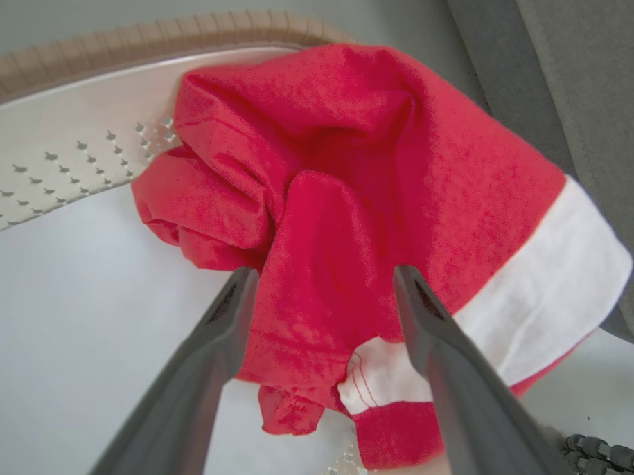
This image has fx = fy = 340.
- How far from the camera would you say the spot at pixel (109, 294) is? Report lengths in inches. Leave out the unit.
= 8.0
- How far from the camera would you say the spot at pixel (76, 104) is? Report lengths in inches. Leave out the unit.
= 5.3
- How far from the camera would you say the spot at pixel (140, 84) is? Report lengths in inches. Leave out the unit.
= 5.6
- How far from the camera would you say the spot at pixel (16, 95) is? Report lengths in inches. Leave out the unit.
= 4.6
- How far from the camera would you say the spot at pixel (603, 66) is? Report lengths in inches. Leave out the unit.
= 8.6
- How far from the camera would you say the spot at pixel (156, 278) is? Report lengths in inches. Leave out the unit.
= 8.5
